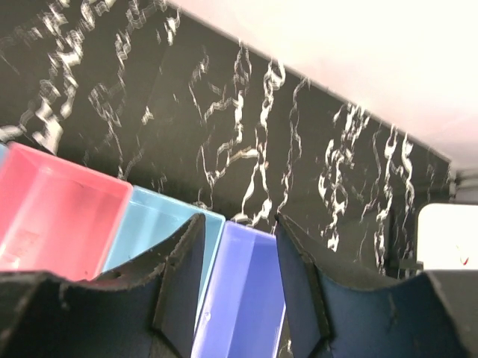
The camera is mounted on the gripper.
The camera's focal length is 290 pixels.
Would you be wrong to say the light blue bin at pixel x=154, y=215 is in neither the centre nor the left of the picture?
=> yes
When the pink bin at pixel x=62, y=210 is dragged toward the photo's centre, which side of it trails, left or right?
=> left
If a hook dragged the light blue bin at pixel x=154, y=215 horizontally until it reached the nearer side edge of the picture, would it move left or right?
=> left
